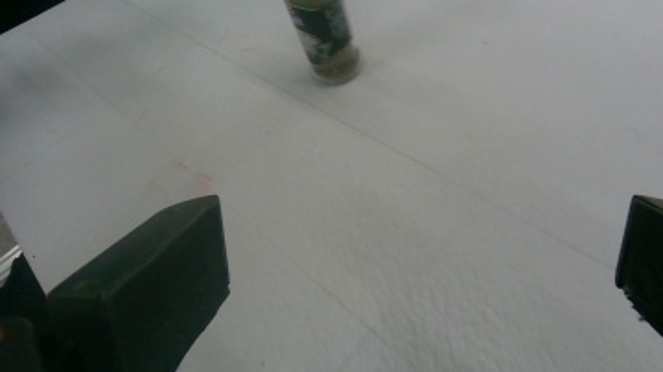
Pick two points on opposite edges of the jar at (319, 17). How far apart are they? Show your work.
Physical span ≈ 3.4 cm
Endpoints: (294, 24), (344, 11)
Span in pixels = √((344 - 294)² + (24 - 11)²) = 52 px
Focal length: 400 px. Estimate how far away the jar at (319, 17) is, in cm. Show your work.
Depth = focal length · physical span / span in pixels = 400 · 3.4 / 52 = 26.2 cm
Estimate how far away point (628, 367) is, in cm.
16.7
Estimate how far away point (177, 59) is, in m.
0.36
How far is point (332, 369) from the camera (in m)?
0.19
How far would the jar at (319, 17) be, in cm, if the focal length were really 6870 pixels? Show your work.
Depth = focal length · physical span / span in pixels = 6870 · 3.4 / 52 = 449.2 cm
